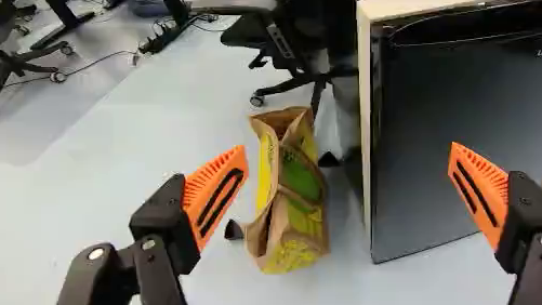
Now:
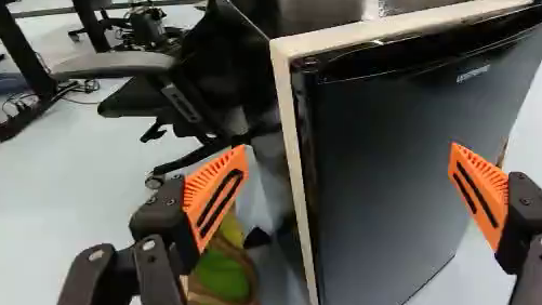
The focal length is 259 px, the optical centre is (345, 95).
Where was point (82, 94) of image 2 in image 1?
[206, 23]
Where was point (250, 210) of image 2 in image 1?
[326, 136]
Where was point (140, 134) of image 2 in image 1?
[248, 62]
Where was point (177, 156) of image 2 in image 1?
[275, 83]
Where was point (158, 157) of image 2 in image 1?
[260, 81]
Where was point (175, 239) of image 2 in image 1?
on the gripper
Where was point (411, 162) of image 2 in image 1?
[471, 124]
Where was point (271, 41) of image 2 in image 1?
[357, 2]
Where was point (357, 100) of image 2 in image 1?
[424, 62]
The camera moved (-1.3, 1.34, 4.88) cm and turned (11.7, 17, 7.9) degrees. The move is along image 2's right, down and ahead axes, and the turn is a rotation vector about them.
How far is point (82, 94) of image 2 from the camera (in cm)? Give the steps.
Match in image 1: (206, 23)
Lens distortion: too large to triangulate
Depth ≈ 162.6 cm
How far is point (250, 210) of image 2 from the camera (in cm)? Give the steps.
Match in image 1: (326, 136)
Lens distortion: small
Without the rotation = (326, 136) rotated by (-11.7, -17, -7.9) degrees = (252, 206)
Disparity in y = 206 − 210 = -4 px, too small to triangulate
Depth ≈ 96.9 cm
